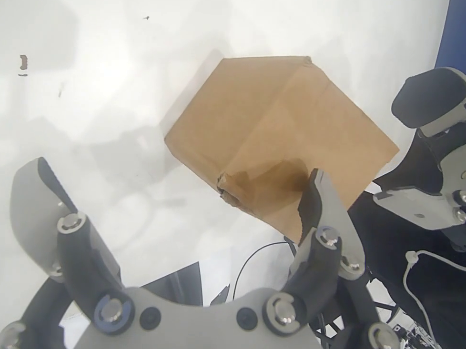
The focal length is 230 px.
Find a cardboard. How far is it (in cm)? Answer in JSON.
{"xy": [264, 121], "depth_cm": 10.9}
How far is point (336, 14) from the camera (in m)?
0.208
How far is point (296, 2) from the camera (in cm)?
18.5
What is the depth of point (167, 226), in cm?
21.2
